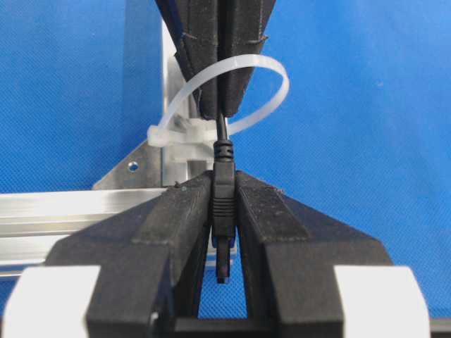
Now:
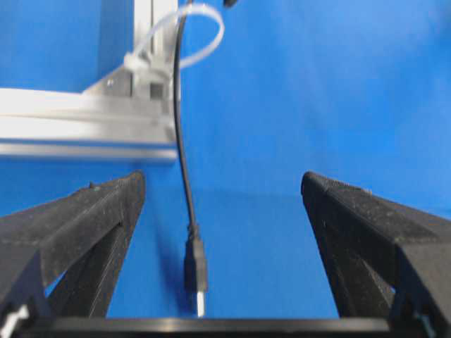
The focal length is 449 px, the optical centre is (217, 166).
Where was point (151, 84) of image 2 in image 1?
[190, 160]
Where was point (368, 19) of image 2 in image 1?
out of view
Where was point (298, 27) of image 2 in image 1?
[391, 42]
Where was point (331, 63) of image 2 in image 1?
[444, 89]
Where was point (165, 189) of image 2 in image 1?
[219, 309]
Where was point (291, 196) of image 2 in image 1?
hidden
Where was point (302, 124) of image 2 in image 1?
[412, 187]
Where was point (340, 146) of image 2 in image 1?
out of view
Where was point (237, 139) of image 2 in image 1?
hidden
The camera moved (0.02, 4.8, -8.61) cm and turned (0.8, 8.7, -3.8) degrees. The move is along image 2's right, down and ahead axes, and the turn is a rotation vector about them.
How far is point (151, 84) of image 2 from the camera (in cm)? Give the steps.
Same point in image 1: (190, 160)
Lens distortion: small
Without the rotation = (190, 160) rotated by (-0.8, -8.7, 3.8) degrees = (121, 162)
Parallax in y = 162 - 84 = 78 px
Pixels from centre = 162 - 166 = -4 px
Depth = (focal length * move down - pixels from centre * move ahead) / parallax = (449 * 4.8 - (-4) * (-8.61)) / 78 = (2155.2 - 34.44) / 78 = 2120.76 / 78 = 27.2 cm
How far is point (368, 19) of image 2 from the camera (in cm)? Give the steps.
Same point in image 1: out of view, so can't triangulate
Estimated depth: about 38.3 cm
